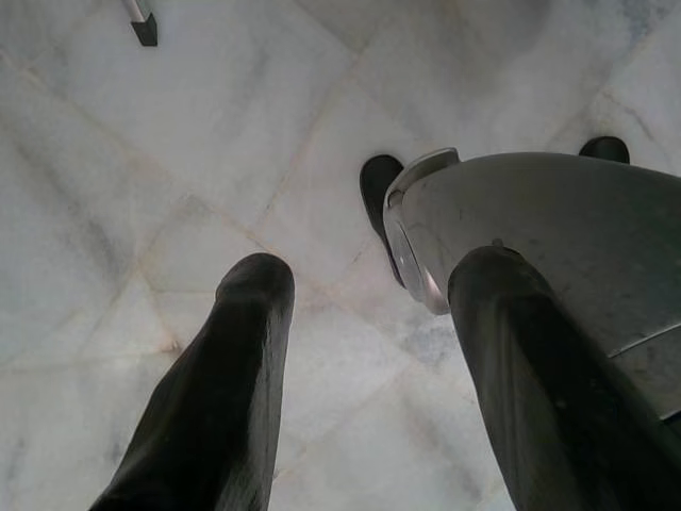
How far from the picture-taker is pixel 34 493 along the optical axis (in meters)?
0.69

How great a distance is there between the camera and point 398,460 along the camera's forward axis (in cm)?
65.3

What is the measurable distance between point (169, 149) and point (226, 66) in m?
0.13

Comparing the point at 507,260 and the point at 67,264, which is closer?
the point at 507,260

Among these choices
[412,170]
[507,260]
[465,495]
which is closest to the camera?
[507,260]

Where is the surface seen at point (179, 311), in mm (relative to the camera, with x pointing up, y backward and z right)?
(-83, -619, -237)

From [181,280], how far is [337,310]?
22.9 cm

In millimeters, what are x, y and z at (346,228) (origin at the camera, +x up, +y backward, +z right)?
(37, -589, 7)

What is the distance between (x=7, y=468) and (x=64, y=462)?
0.10 m

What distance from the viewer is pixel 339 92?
556 mm

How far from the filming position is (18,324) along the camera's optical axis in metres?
0.63

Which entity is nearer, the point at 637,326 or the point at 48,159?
the point at 637,326

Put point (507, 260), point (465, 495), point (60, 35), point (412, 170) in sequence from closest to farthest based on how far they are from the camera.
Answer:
point (507, 260) < point (412, 170) < point (60, 35) < point (465, 495)

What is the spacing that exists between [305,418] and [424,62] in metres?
0.53

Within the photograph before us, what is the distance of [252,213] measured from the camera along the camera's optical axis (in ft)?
1.94

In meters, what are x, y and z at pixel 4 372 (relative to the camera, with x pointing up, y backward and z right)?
(-0.181, -0.649, -0.520)

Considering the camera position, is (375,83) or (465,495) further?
(465,495)

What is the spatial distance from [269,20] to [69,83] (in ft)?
0.92

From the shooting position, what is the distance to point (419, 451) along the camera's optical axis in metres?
0.65

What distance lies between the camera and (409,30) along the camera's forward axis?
538 mm

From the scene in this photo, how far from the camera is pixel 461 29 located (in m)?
0.54

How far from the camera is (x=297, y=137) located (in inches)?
22.39

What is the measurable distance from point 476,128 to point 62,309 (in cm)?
64.5
